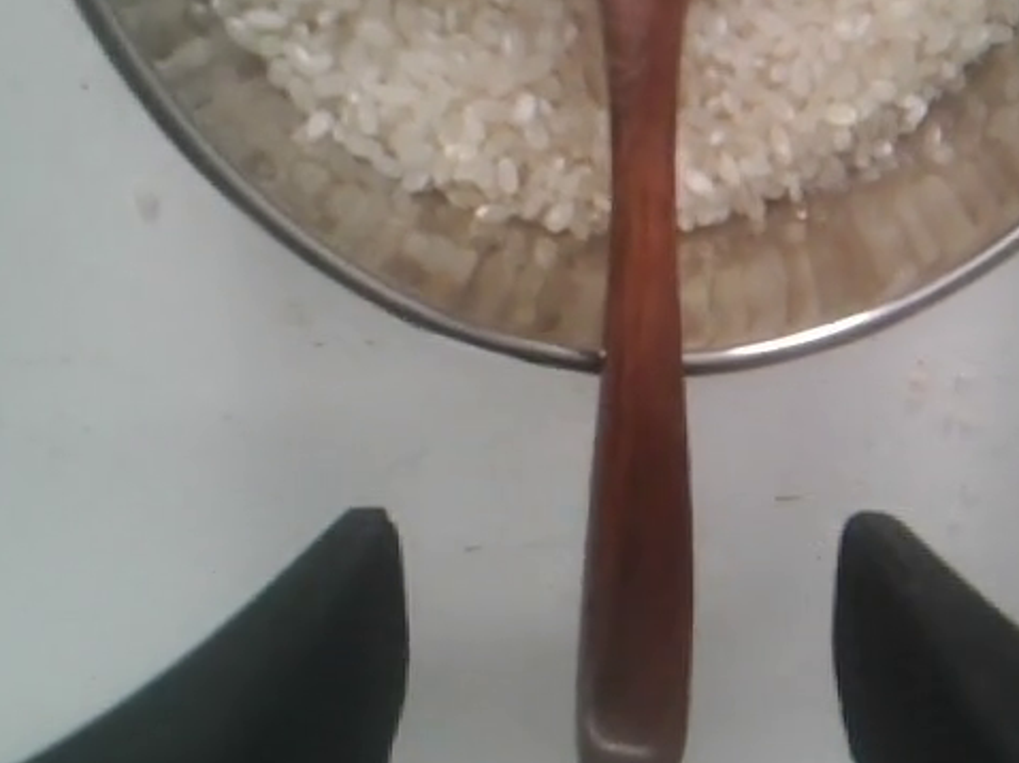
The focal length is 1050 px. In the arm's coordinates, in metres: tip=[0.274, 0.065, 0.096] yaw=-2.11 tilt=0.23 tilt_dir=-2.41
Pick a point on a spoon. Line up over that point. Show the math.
Spoon: pixel (644, 427)
Where the gripper would land: (505, 313)
Error right in the image ≈ 0.007 m
Error up in the image ≈ 0.016 m (measured parallel to the ground, though from here the point appears below the landing spot)
Image right, in the arm's axes = (cos(yaw), sin(yaw)) = (cos(-2.11), sin(-2.11)) = (-0.513, -0.858)
Image up, in the arm's axes = (-sin(yaw), cos(yaw)) = (0.858, -0.513)
Move = error right * image right + error up * image up = 0.007 * (-0.513, -0.858) + 0.016 * (0.858, -0.513) = (0.010, -0.014) m
New position = tip + move = (0.274, 0.065) + (0.010, -0.014) = (0.284, 0.051) m
Distance to move = sqrt(0.010^2 + (-0.014)^2) = 0.017 m
Lined up already (within 0.02 m)? 0.017 < 0.02, so yes
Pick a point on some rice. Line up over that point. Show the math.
Rice: pixel (414, 65)
Where the gripper would land: (505, 313)
Error right in the image ≈ -0.017 m
Error up in the image ≈ 0.056 m
Image right, in the arm's axes = (cos(yaw), sin(yaw)) = (cos(-2.11), sin(-2.11)) = (-0.513, -0.858)
Image up, in the arm's axes = (-sin(yaw), cos(yaw)) = (0.858, -0.513)
Move = error right * image right + error up * image up = -0.017 * (-0.513, -0.858) + 0.056 * (0.858, -0.513) = (0.057, -0.014) m
New position = tip + move = (0.274, 0.065) + (0.057, -0.014) = (0.331, 0.051) m
Distance to move = sqrt(0.057^2 + (-0.014)^2) = 0.059 m
Lined up already (within 0.02 m)? 0.059 >= 0.02, so no
